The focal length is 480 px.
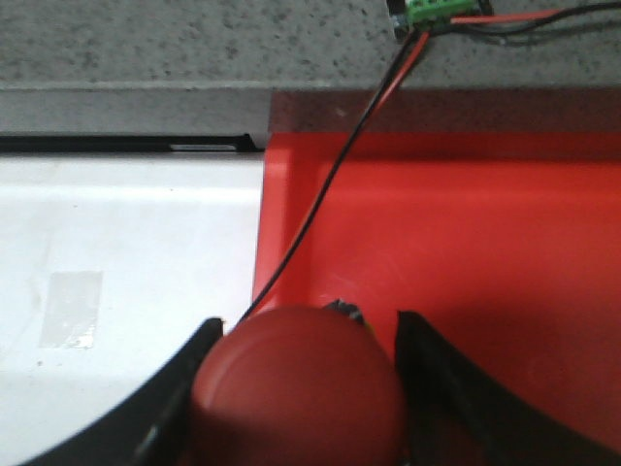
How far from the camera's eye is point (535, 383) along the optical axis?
0.223m

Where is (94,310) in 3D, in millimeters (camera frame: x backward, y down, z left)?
(-261, 48, 116)

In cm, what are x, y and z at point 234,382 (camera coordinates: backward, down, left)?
(-8.1, 2.7, 1.2)

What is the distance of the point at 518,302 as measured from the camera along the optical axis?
9.19 inches

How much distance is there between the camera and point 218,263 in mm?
260

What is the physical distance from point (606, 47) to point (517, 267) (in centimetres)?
11.0

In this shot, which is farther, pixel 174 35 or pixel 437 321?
pixel 437 321

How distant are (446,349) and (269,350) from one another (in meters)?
0.034

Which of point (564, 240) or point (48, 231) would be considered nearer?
point (564, 240)

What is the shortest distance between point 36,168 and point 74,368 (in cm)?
12.0

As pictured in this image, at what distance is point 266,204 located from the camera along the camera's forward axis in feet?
0.768

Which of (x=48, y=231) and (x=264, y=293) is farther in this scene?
(x=48, y=231)

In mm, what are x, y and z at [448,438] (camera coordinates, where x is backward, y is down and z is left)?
(-67, 30, -20)

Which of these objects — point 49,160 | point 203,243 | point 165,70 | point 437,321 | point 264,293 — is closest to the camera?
point 165,70

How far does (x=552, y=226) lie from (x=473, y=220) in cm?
3.7

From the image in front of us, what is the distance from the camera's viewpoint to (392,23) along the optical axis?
175 mm

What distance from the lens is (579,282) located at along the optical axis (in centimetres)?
23.2

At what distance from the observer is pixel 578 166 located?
0.246 metres

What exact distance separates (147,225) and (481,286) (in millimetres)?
182

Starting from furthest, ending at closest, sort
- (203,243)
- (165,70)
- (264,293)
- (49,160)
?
1. (49,160)
2. (203,243)
3. (264,293)
4. (165,70)

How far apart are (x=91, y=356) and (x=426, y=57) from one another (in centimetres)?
22.0

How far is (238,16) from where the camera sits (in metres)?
0.186

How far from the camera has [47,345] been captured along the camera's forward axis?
0.259 m
